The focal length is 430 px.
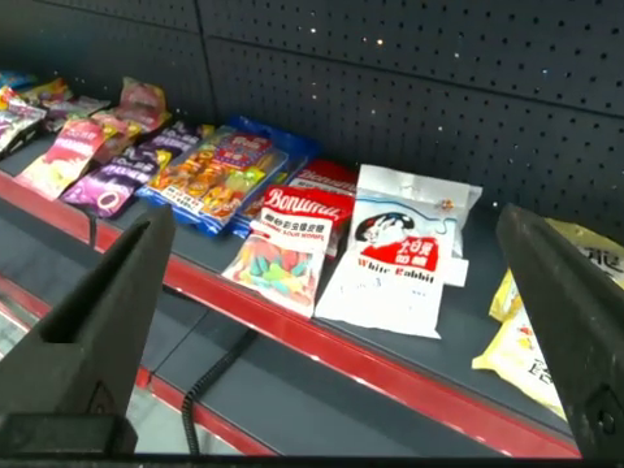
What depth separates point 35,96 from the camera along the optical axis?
2.902 feet

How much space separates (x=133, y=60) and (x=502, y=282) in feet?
2.435

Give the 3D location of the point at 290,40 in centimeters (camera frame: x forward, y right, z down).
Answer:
(61.6, -3.0, -27.9)

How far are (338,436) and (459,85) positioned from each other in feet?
2.021

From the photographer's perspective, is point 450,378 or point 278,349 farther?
point 278,349

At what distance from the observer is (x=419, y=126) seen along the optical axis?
609 millimetres

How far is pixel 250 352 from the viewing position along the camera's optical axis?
2.919 ft

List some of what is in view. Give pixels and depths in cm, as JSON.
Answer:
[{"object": "candy bags", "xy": [276, 247], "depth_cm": 54.0}]

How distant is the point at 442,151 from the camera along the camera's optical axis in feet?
2.016

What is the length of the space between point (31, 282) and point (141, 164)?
0.604 m

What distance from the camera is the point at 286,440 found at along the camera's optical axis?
2.542ft

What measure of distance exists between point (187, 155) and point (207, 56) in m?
0.177

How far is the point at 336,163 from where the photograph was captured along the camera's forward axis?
27.76 inches

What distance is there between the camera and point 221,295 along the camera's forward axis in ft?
1.779

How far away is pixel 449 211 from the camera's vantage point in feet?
1.785

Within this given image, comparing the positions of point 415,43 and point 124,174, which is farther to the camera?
point 124,174

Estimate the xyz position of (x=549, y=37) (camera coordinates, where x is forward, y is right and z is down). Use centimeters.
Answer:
(46.8, 25.8, -21.4)

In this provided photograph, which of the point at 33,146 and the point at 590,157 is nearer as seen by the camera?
the point at 590,157
